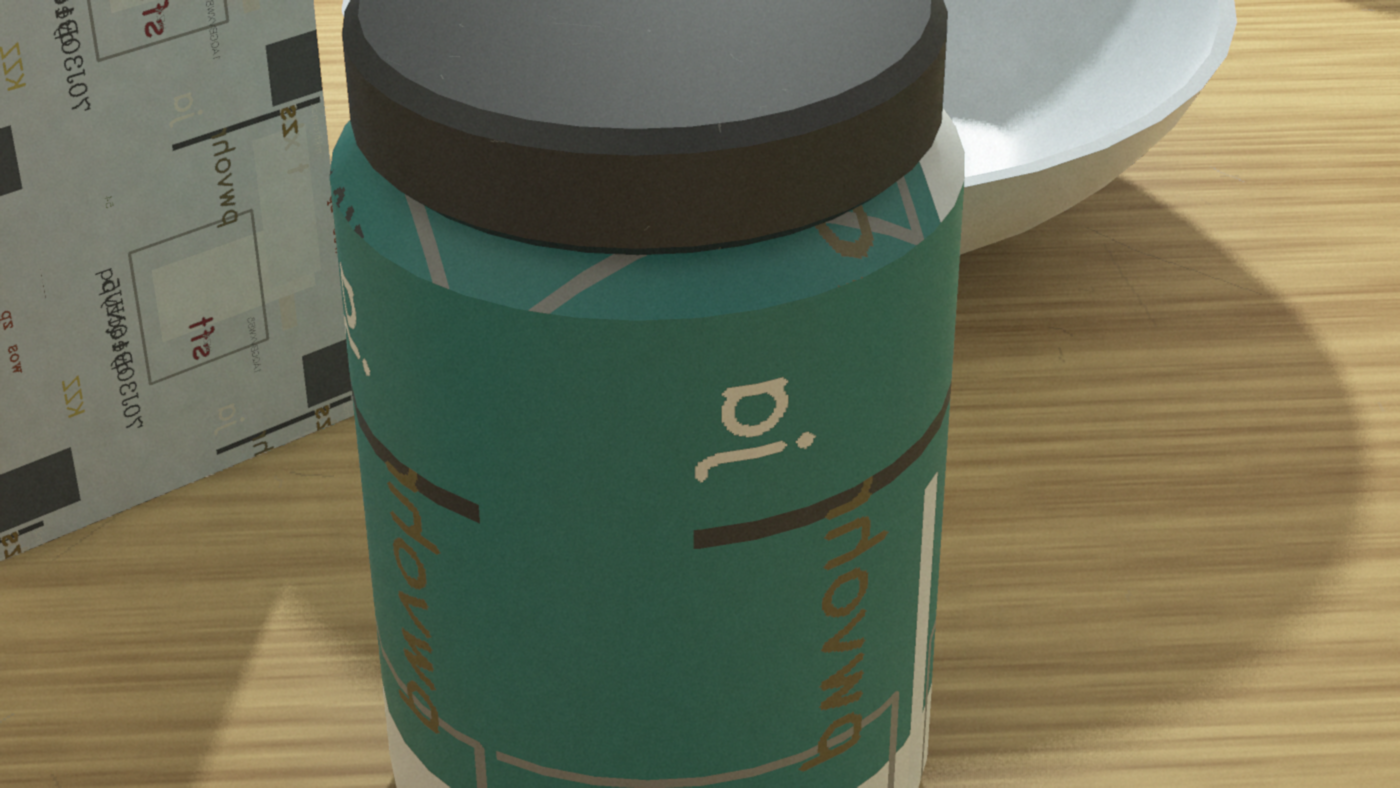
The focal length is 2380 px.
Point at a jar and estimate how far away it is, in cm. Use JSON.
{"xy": [651, 384], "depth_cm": 25.5}
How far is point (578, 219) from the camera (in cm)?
24.8
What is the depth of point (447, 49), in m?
0.259
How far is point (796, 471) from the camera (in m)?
0.266
